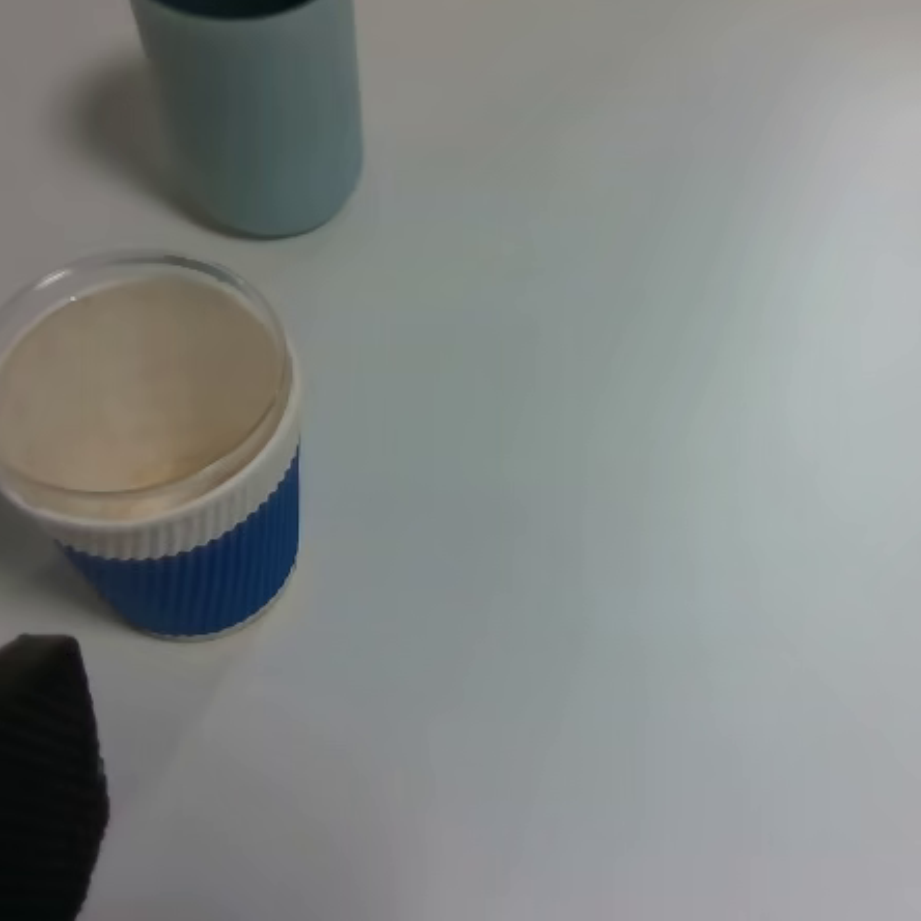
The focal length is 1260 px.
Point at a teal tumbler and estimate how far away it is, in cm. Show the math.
Position in the image: (247, 73)
Edges: (157, 85), (358, 71)
Size in the image = √((358 - 157)² + (85 - 71)²) = 201 px
Real size ≈ 6.3 cm
Distance from the camera = focal length × real size / size in the image = 1260 × 6.3 / 201 = 39.5 cm
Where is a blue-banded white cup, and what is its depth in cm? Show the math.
Position in the image: (146, 455)
Edges: (133, 256), (133, 627)
Size in the image = 627 - 256 = 371 px
Real size ≈ 10.0 cm
Distance from the camera = focal length × real size / size in the image = 1260 × 10.0 / 371 = 34.0 cm
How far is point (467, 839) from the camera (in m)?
0.331
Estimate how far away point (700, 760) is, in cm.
35.3
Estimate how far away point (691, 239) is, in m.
0.478
